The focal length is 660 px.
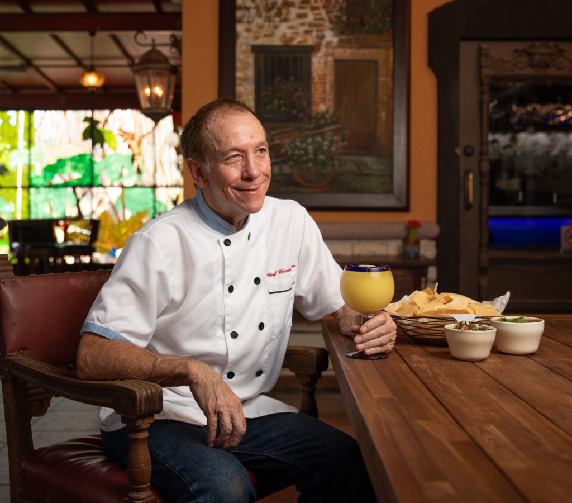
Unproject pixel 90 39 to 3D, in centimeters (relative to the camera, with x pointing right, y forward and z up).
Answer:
(-271, 916, 294)

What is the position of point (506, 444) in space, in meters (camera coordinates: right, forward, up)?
(0.30, 0.89, -0.26)

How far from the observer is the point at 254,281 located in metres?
1.70

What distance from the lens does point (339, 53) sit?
408 centimetres

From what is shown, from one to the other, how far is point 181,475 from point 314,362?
0.58m

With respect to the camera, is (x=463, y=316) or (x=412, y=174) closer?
(x=463, y=316)

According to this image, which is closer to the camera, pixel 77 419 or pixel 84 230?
pixel 77 419

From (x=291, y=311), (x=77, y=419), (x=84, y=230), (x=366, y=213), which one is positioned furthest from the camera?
(x=84, y=230)

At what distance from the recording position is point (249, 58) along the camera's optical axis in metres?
4.09

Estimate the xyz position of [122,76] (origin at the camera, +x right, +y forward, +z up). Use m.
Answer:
(-2.69, 10.87, 2.88)

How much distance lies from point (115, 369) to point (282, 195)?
2799mm

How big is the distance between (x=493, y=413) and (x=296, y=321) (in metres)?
3.05

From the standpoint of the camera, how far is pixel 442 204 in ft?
13.8

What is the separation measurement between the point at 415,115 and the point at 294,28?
93cm

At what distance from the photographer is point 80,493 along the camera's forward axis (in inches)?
54.1

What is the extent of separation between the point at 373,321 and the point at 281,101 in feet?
9.23

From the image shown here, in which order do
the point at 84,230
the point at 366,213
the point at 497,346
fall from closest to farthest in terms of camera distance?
the point at 497,346
the point at 366,213
the point at 84,230

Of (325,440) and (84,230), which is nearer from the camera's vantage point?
(325,440)

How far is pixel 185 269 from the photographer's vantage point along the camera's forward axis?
1.60m

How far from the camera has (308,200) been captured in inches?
163

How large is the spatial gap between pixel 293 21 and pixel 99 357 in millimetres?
3183

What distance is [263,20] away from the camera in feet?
13.4

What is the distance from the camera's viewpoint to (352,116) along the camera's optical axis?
13.5 feet
